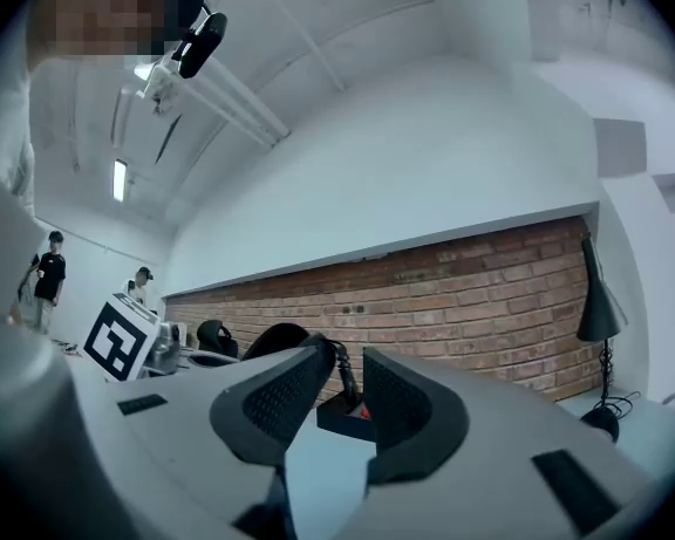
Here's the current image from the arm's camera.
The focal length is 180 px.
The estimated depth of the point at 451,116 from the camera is 67 centimetres.
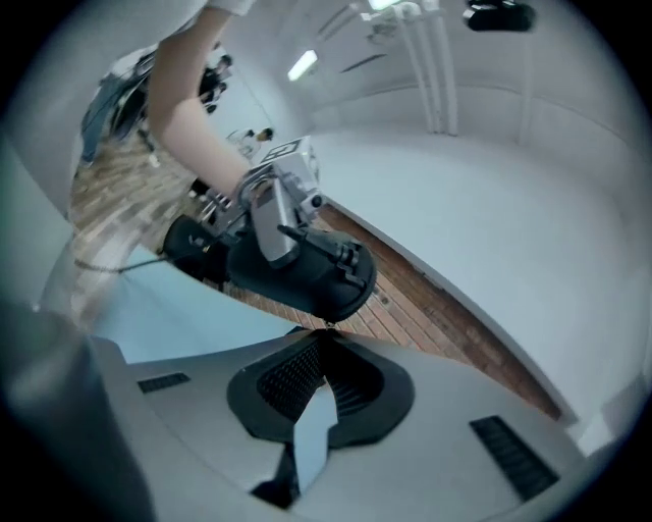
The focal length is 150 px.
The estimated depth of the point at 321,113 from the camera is 249 centimetres.
